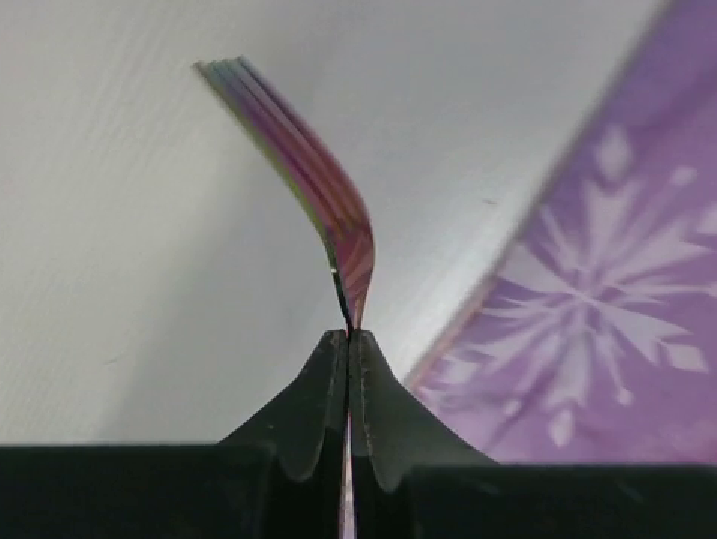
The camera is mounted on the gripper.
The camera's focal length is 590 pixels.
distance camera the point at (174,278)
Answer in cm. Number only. 23.3
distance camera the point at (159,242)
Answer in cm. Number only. 22.7
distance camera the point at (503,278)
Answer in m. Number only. 0.235
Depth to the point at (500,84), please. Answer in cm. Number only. 20.7
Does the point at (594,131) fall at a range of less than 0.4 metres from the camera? Yep.
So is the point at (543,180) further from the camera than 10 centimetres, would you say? Yep.
